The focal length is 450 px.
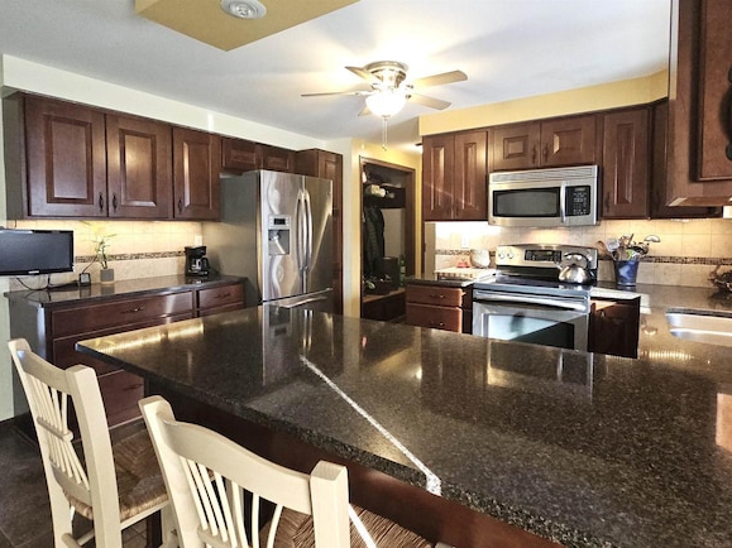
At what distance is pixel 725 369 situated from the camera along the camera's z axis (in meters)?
1.19

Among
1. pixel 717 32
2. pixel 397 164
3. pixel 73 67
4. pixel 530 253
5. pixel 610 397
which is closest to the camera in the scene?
pixel 717 32

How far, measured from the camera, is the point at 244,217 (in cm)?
361

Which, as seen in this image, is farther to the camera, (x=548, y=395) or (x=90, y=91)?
(x=90, y=91)

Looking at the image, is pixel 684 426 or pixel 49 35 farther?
pixel 49 35

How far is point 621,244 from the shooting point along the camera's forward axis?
3194 millimetres

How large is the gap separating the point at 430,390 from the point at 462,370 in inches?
7.4

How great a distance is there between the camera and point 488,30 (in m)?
2.21

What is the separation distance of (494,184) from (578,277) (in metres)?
0.93

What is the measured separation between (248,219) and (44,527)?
2301mm

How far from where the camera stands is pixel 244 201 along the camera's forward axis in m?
3.60

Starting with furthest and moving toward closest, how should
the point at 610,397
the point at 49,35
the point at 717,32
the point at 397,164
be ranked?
the point at 397,164, the point at 49,35, the point at 610,397, the point at 717,32

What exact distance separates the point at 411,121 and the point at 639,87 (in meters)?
1.77

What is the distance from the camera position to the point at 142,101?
3.18m

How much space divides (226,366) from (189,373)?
10 cm

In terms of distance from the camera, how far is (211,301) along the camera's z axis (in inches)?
135

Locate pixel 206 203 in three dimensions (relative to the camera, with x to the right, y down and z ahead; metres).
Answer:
(-1.30, -0.57, 3.64)

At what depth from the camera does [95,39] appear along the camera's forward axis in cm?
233

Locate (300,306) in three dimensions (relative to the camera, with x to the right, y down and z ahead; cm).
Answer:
(-58, 29, 395)

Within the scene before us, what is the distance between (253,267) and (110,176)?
1166 millimetres

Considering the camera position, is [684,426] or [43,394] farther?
[43,394]

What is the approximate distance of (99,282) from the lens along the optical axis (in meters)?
3.25

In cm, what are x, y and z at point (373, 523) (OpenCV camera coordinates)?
(2, 52, 93)
